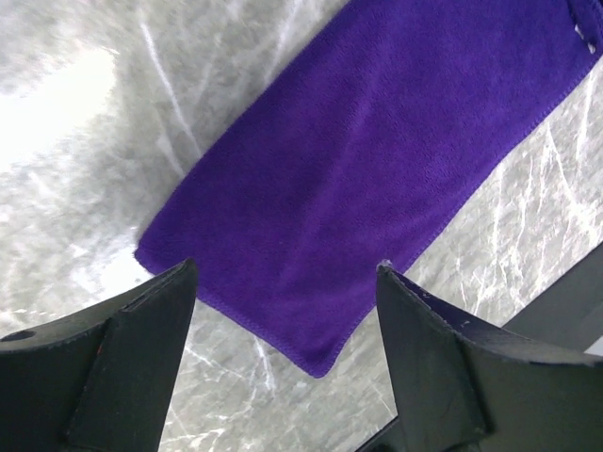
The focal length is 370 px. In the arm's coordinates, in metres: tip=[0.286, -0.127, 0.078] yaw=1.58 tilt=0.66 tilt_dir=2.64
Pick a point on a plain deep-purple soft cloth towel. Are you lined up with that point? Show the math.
Plain deep-purple soft cloth towel: at (350, 164)
Spot straight below the gripper: (251, 227)
Offset right in the picture: about 0.059 m
Offset up in the picture: about 0.032 m
Picture right, in the arm's axes = (cos(yaw), sin(yaw)) = (cos(1.58), sin(1.58)) = (-0.009, 1.000)
Picture up, in the arm's axes = (-sin(yaw), cos(yaw)) = (-1.000, -0.009)
Move = offset right * picture right + offset up * picture up = 0.059 * (-0.009, 1.000) + 0.032 * (-1.000, -0.009) = (-0.033, 0.059) m
Goal = tip + move = (0.286, -0.127) + (-0.033, 0.059) = (0.253, -0.068) m
Length of the move = sqrt((-0.033)^2 + 0.059^2) = 0.068 m
Lined up (within 0.02 m)? 0.068 >= 0.02, so no
